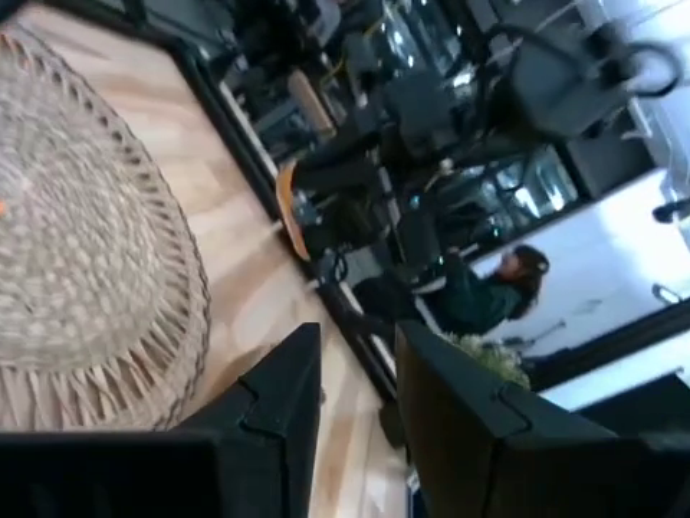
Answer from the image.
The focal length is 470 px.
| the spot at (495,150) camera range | 1.2 ft |
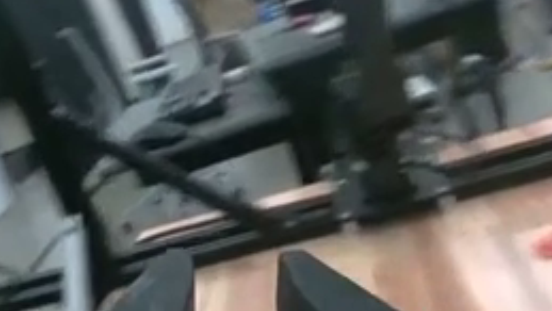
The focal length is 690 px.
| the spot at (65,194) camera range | 2.6 ft |
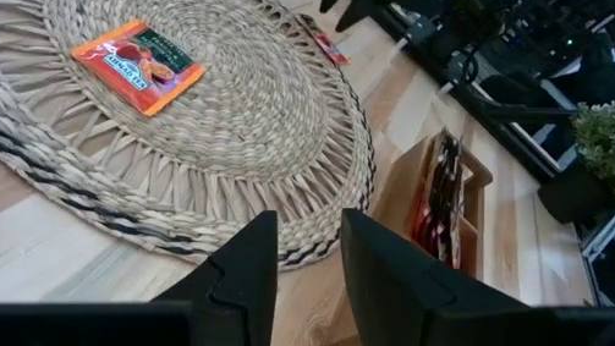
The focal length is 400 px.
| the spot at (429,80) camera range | 2.2 ft |
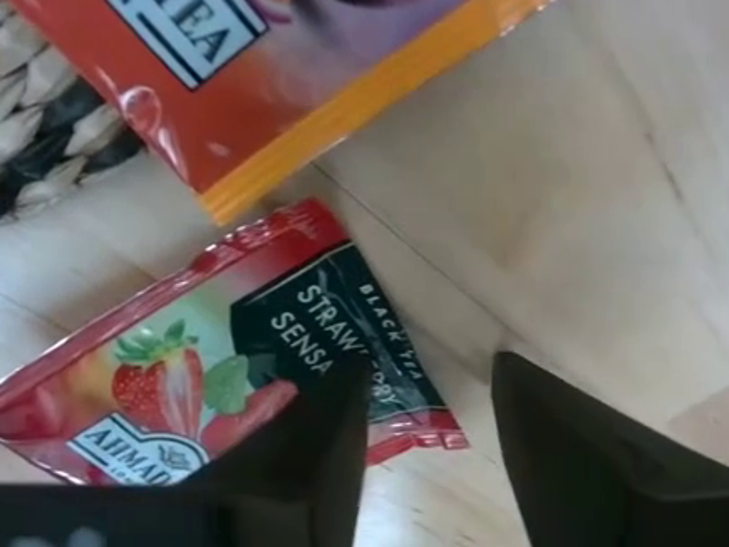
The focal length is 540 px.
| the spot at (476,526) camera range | 0.4 ft |
